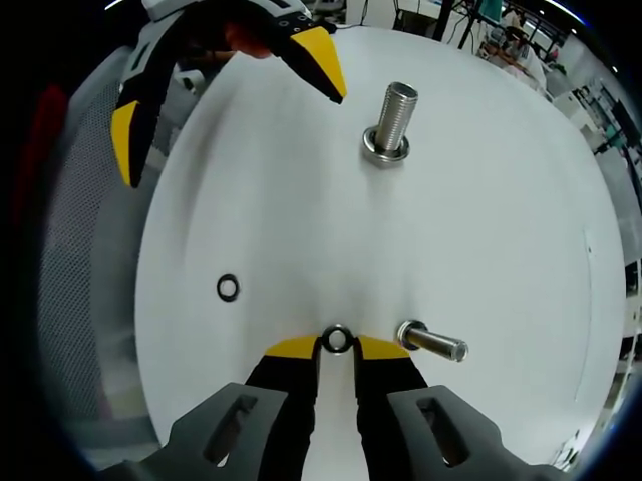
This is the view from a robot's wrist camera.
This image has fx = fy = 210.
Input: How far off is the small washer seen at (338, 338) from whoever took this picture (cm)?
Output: 12.2 cm
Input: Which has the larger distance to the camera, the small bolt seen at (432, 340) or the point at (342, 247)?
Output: the point at (342, 247)
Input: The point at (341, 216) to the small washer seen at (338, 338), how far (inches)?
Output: 3.1 in
